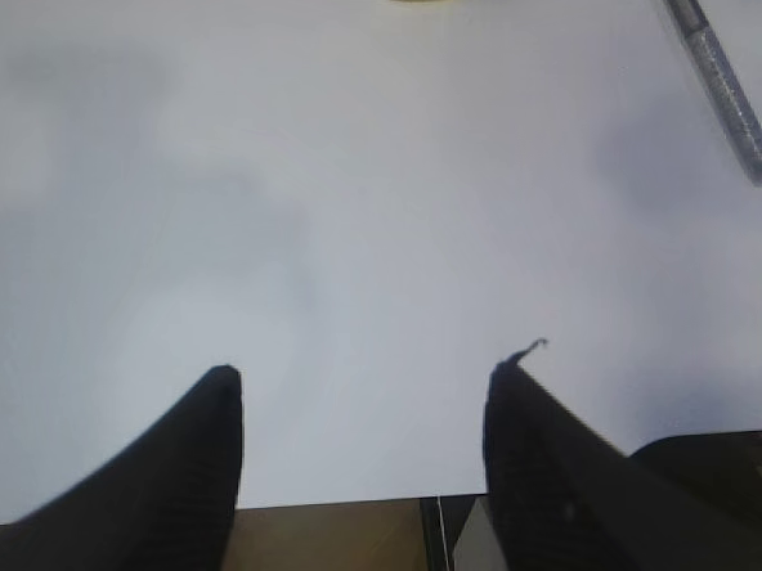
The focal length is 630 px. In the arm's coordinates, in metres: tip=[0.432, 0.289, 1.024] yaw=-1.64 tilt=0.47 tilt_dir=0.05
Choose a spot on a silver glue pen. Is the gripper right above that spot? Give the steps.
Silver glue pen: at (717, 76)
Going straight down, the gripper lands at: (384, 339)
Gap right in the image ~ 0.193 m
Gap up in the image ~ 0.154 m
Image right, in the arm's axes = (cos(yaw), sin(yaw)) = (cos(-1.64), sin(-1.64)) = (-0.069, -0.998)
Image up, in the arm's axes = (-sin(yaw), cos(yaw)) = (0.998, -0.069)
Move = gap right * image right + gap up * image up = 0.193 * (-0.069, -0.998) + 0.154 * (0.998, -0.069) = (0.140, -0.203) m
New position = tip + move = (0.432, 0.289) + (0.140, -0.203) = (0.572, 0.086) m
Length of the move = sqrt(0.140**2 + (-0.203)**2) = 0.247 m
Lined up (within 0.02 m)? 0.247 >= 0.02, so no
